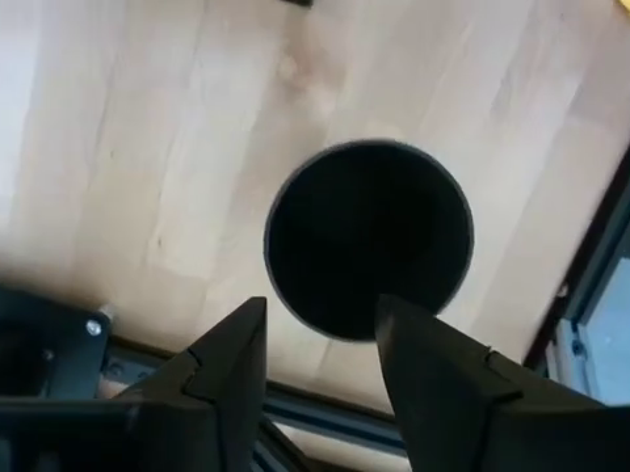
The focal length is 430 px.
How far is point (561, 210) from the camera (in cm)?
28.2
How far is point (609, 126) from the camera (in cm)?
27.0
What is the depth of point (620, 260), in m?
0.28
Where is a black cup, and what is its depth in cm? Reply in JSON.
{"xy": [355, 237], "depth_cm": 21.7}
